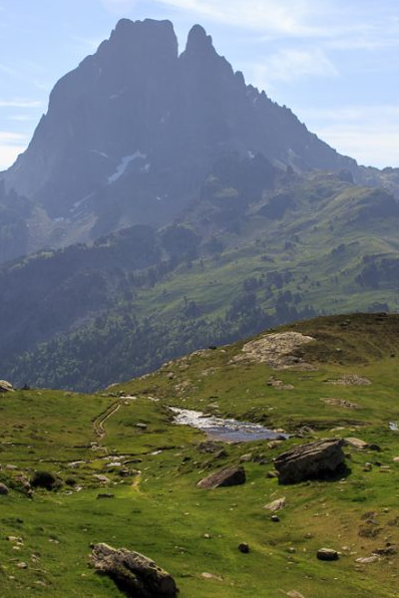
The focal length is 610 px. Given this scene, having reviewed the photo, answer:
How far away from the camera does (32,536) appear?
41915 mm

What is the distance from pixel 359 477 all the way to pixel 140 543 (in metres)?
29.3

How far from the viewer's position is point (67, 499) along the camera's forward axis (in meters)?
65.2

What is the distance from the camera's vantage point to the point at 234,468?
75.4m

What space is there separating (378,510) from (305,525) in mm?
7022

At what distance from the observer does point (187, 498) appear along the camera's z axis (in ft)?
231

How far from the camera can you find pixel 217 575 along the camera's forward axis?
44190 millimetres

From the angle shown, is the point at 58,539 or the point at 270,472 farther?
the point at 270,472

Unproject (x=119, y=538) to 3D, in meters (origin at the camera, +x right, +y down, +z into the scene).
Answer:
(-6.44, 19.47, 47.69)

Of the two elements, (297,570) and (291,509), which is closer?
(297,570)

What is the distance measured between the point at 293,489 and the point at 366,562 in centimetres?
1701

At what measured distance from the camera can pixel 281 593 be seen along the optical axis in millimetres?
42210

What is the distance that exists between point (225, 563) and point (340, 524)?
49.1 ft

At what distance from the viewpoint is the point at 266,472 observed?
75734 millimetres

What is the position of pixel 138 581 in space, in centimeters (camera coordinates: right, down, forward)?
(-375, 1759, 3644)

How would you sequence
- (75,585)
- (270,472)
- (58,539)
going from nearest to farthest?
(75,585), (58,539), (270,472)

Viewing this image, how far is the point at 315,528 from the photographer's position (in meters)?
57.2

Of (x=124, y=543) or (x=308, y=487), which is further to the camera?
(x=308, y=487)

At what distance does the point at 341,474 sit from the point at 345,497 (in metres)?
6.84

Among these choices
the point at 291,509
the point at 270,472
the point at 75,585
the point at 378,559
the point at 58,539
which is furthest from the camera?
the point at 270,472

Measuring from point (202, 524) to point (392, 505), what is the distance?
18.1 metres

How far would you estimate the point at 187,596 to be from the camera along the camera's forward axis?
38.2 meters

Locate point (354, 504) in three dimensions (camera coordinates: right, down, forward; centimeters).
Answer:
(1531, 2051, 5982)
